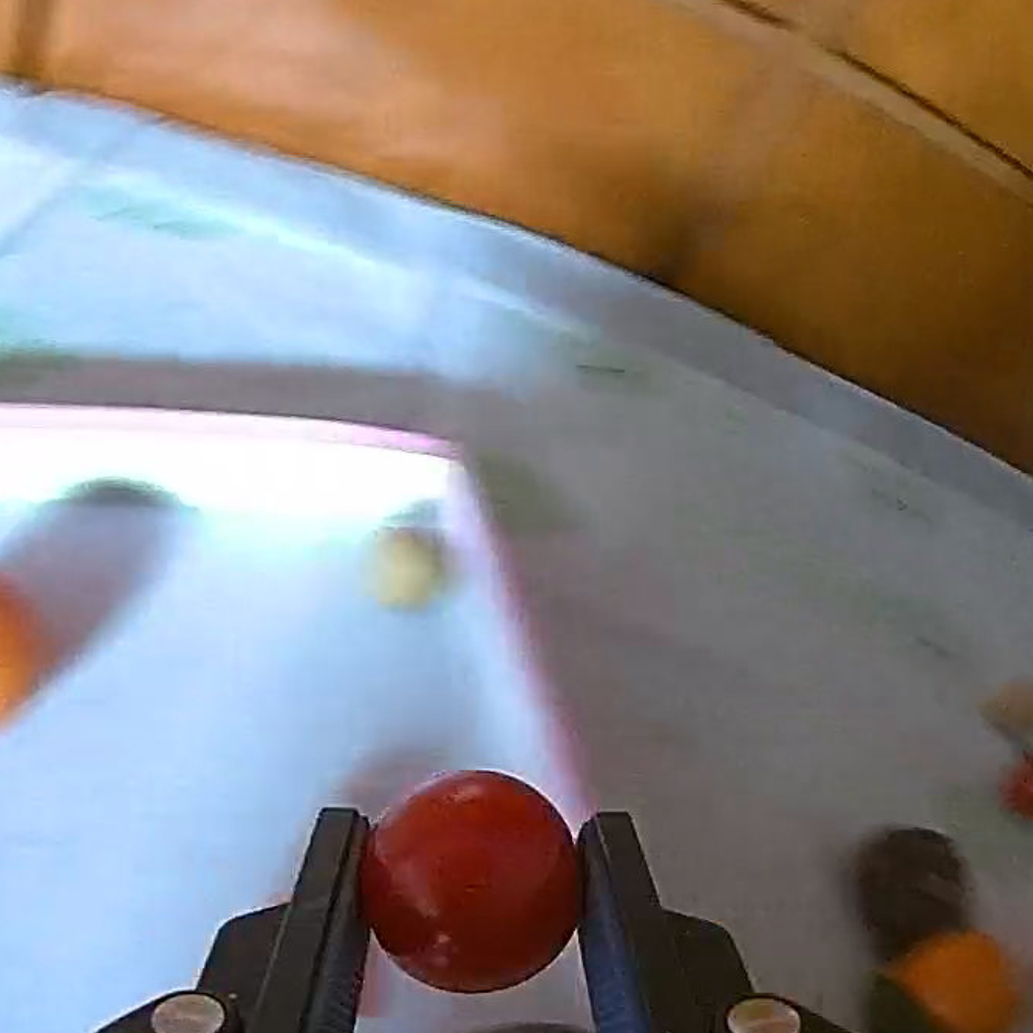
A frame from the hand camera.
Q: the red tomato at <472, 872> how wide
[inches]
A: 1.1 in
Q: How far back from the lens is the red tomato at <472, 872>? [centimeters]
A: 10.8 cm
